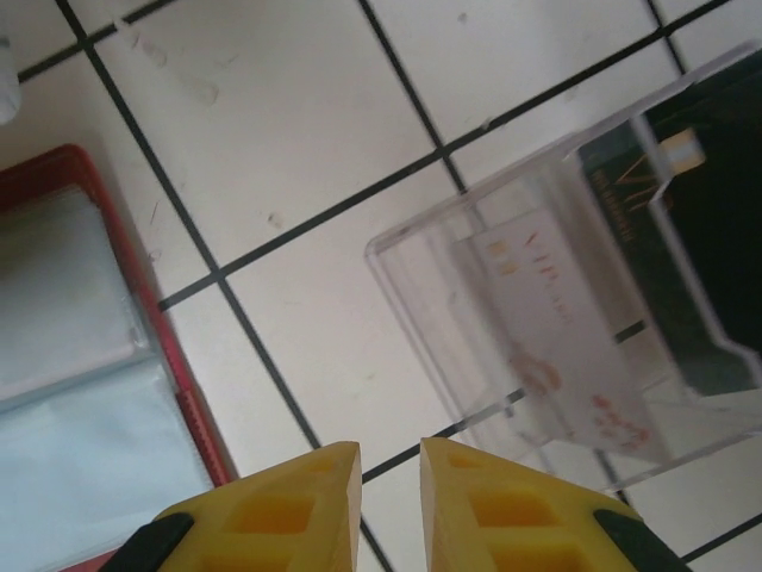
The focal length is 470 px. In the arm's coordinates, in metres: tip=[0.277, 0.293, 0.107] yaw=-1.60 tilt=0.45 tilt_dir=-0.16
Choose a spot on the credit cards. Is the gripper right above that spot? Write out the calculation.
Credit cards: pixel (701, 227)
Where the gripper would land: (373, 374)
Error right in the image ≈ 0.095 m
Error up in the image ≈ 0.051 m
Image right, in the arm's axes = (cos(yaw), sin(yaw)) = (cos(-1.60), sin(-1.60)) = (-0.029, -1.000)
Image up, in the arm's axes = (-sin(yaw), cos(yaw)) = (1.000, -0.029)
Move = error right × image right + error up × image up = 0.095 × (-0.029, -1.000) + 0.051 × (1.000, -0.029) = (0.048, -0.096) m
New position = tip + move = (0.277, 0.293) + (0.048, -0.096) = (0.325, 0.197) m
Length of the move = √(0.048² + (-0.096)²) = 0.107 m
Lined up (within 0.02 m)? 0.107 ≥ 0.02, so no
